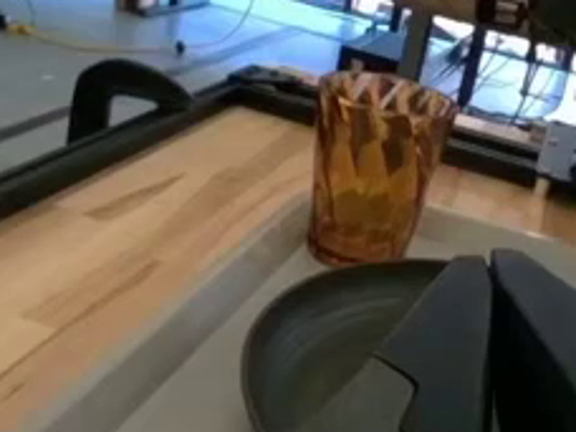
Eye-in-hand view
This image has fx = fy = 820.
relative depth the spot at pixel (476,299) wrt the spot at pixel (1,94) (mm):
-3178
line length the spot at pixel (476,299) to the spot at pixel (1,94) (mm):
3394
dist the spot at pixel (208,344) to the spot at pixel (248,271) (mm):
67
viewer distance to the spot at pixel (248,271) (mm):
490
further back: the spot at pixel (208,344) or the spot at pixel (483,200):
spot at pixel (483,200)
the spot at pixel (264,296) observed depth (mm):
485
